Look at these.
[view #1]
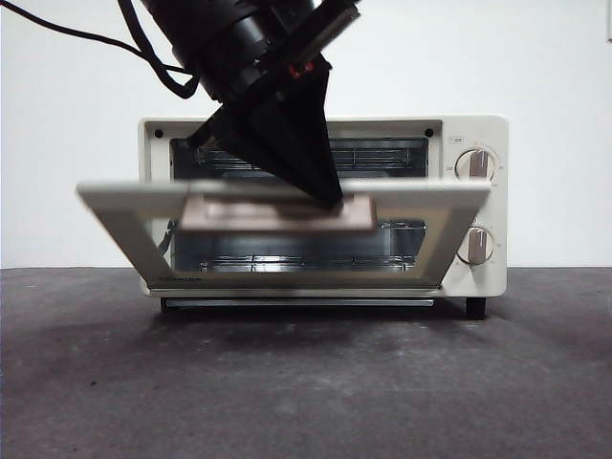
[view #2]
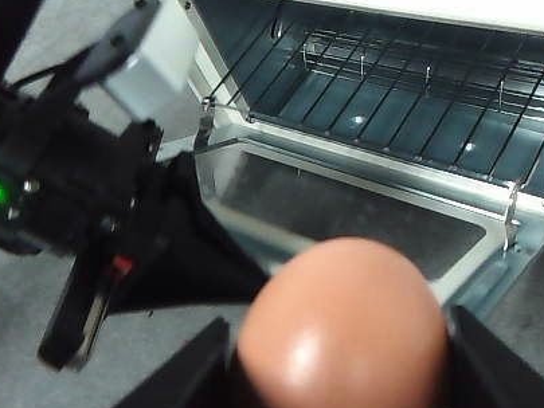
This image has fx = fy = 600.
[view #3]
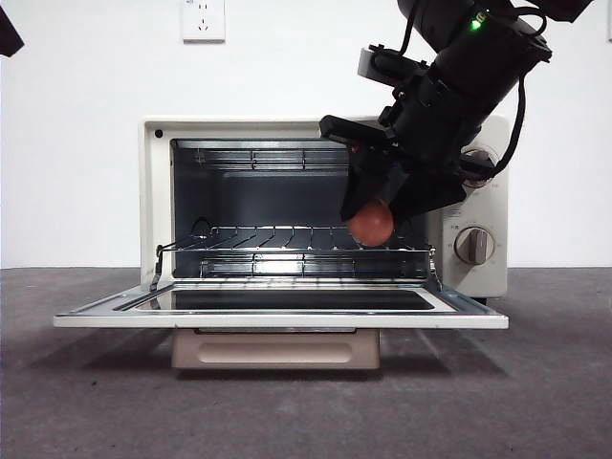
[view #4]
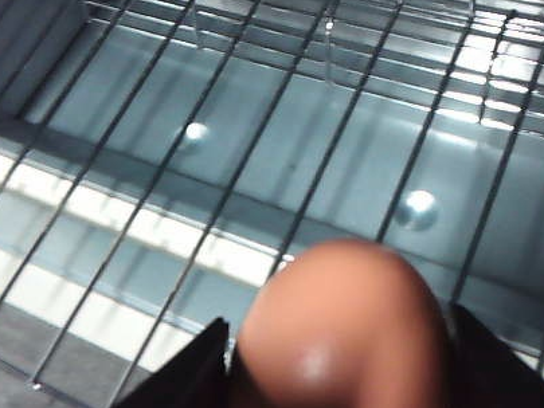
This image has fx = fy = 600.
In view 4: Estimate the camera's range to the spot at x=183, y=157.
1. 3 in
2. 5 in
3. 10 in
3
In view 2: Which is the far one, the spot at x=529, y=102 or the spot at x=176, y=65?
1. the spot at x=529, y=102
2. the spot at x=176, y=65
1
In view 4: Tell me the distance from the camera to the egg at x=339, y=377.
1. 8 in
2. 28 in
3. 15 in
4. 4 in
4
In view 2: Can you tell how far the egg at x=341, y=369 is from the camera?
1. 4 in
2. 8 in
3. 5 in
1
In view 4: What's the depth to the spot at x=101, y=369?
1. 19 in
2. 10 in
2
